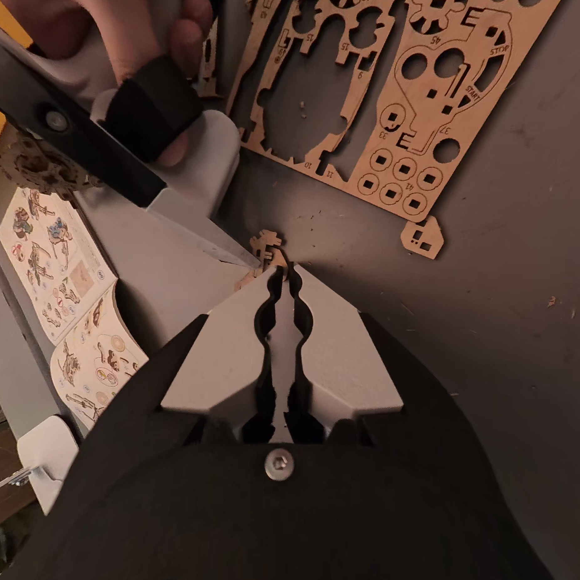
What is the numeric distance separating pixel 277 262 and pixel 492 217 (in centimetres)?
10.9

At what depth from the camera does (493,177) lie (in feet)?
0.37

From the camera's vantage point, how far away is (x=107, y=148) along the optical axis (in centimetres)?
9.6

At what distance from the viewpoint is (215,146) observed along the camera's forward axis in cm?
12.2

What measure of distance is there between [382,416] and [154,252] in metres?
0.20

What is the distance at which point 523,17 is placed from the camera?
0.322ft

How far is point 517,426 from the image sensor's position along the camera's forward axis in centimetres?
12.3

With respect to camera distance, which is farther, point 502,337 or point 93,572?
point 502,337

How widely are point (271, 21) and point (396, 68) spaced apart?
0.242 feet

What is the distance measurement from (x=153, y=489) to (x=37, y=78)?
0.13m

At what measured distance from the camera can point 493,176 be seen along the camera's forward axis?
11.2 cm

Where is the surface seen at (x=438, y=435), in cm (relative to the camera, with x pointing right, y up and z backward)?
(3.4, -3.4, -5.9)

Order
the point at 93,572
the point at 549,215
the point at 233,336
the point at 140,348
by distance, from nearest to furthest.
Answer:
the point at 93,572
the point at 233,336
the point at 549,215
the point at 140,348

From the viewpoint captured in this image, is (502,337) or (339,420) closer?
(339,420)

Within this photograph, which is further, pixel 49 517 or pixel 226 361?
pixel 226 361

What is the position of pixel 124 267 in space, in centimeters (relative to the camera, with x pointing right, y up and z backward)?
(-14.3, 2.0, -21.4)

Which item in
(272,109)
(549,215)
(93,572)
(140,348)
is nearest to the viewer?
(93,572)

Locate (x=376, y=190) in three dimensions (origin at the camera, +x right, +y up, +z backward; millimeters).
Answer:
(43, 50, -126)

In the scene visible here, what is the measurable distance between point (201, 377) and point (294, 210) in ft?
0.36

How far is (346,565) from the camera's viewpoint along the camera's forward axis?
39mm

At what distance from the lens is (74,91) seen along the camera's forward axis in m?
0.10

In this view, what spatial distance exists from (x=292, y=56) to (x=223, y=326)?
0.15 meters

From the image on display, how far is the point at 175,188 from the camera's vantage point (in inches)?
4.70
